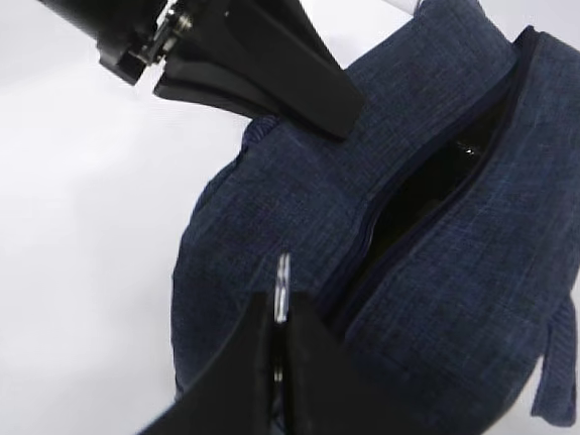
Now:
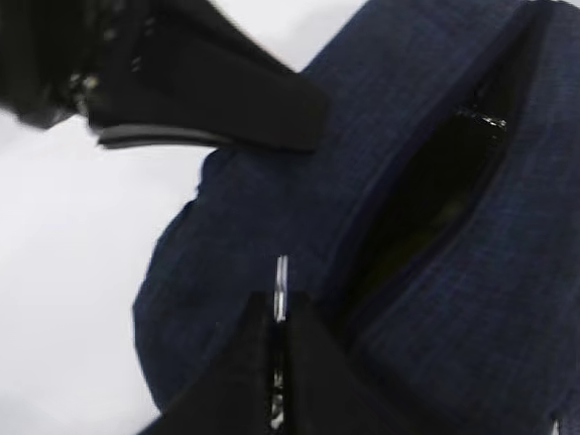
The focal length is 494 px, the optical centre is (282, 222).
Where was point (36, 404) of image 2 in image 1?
[3, 364]
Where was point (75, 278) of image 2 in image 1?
[60, 246]
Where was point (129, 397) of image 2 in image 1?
[104, 369]
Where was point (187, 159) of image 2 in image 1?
[187, 154]
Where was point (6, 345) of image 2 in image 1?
out of view
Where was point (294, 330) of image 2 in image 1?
on the gripper
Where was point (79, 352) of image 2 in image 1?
[56, 319]
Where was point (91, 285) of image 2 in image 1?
[76, 255]
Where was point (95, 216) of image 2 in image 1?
[88, 191]
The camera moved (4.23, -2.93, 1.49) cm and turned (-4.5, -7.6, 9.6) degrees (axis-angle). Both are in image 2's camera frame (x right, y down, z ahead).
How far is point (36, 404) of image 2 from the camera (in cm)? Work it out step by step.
Match in image 1: (3, 364)
Lens distortion: small
Corrected for the turn = (3, 364) rotated by (4.5, 7.6, -9.6) degrees = (110, 351)
Disparity in x = 110 - 36 = 74 px
Pixels from centre = 110 - 282 = -172 px
Depth = (focal length * move right - pixels from centre * move ahead) / disparity = (494 * 4.23 - (-172) * 1.49) / 74 = (2089.62 - (-256.28)) / 74 = 2345.9 / 74 = 31.7 cm
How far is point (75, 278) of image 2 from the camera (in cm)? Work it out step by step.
Match in image 1: (60, 246)
Lens distortion: small
Corrected for the turn = (60, 246) rotated by (4.5, 7.6, -9.6) degrees = (139, 237)
Disparity in x = 139 - 75 = 64 px
Pixels from centre = 139 - 282 = -143 px
Depth = (focal length * move right - pixels from centre * move ahead) / disparity = (494 * 4.23 - (-143) * 1.49) / 64 = (2089.62 - (-213.07)) / 64 = 2302.69 / 64 = 36.0 cm
